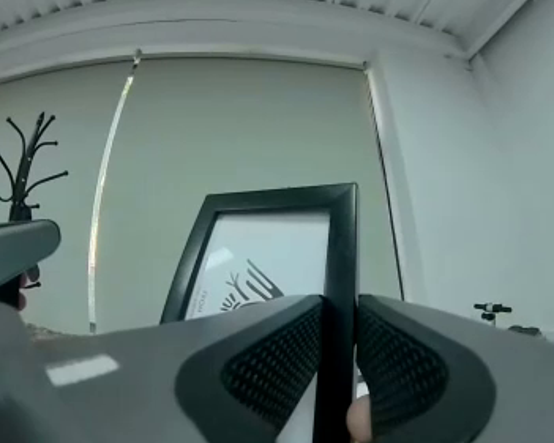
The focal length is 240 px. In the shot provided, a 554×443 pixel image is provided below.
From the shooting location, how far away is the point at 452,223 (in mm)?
1112

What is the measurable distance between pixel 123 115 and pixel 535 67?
2.833 metres

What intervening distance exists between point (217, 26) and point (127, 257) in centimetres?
154.2

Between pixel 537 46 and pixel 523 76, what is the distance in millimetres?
251

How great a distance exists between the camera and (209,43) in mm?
1383

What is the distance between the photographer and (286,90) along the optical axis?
1.451 metres

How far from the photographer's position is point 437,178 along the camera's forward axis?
1155mm

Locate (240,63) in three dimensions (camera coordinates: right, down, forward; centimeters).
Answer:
(-30.8, -109.0, 148.2)

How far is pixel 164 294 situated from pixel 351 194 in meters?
1.334

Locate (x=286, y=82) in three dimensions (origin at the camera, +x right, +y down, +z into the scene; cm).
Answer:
(2.9, -94.3, 146.4)

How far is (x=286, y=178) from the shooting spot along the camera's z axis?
1.347 m

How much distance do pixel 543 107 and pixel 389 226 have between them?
54.48 inches

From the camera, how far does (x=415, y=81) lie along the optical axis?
4.198 feet

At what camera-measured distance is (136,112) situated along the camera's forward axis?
1400mm

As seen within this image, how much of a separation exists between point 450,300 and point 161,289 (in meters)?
1.511

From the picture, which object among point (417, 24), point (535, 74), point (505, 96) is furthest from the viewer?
point (417, 24)

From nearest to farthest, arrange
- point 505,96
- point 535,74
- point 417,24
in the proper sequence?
point 535,74
point 505,96
point 417,24

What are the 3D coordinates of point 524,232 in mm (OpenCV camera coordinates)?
(1689, 160, 1103)

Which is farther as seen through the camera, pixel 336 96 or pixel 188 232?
pixel 336 96

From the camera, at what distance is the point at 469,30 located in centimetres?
109.6

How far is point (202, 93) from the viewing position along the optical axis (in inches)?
56.42

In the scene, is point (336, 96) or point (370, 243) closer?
point (370, 243)

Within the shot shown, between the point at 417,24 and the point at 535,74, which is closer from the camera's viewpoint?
the point at 535,74
